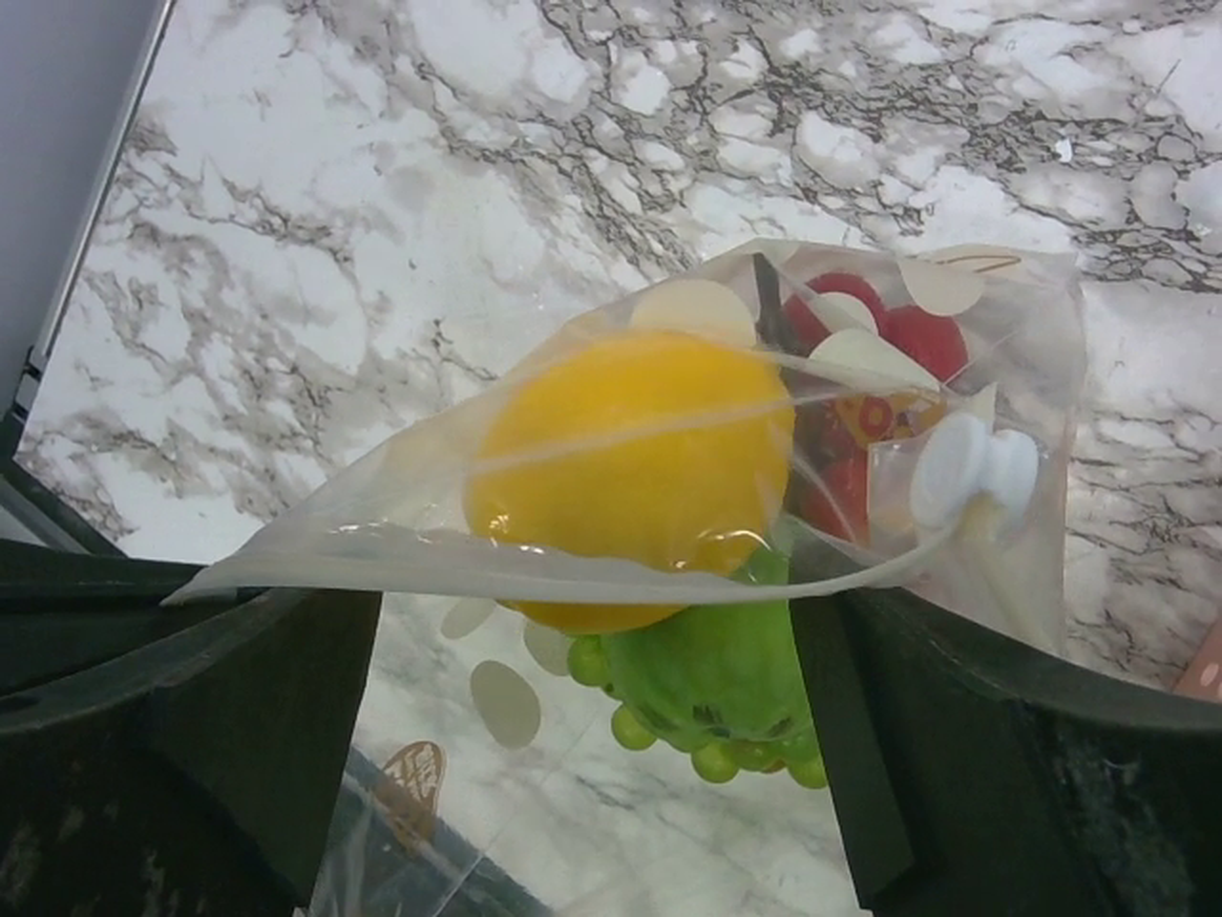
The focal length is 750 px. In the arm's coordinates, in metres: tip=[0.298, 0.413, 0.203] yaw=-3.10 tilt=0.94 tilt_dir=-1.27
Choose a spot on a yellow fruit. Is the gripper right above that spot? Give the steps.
Yellow fruit: pixel (652, 440)
Going straight down, the gripper lands at: (587, 562)
Offset right in the image ≈ 0.016 m
Offset up in the image ≈ 0.023 m
Image right, in the arm's axes = (cos(yaw), sin(yaw)) = (cos(-3.10), sin(-3.10)) = (-0.999, -0.042)
Image up, in the arm's axes = (-sin(yaw), cos(yaw)) = (0.042, -0.999)
Move = offset right × image right + offset up × image up = 0.016 × (-0.999, -0.042) + 0.023 × (0.042, -0.999) = (-0.015, -0.024) m
New position = tip + move = (0.298, 0.413) + (-0.015, -0.024) = (0.283, 0.389) m
Length of the move = √((-0.015)² + (-0.024)²) = 0.028 m
Lined up (within 0.02 m)? 0.028 ≥ 0.02, so no
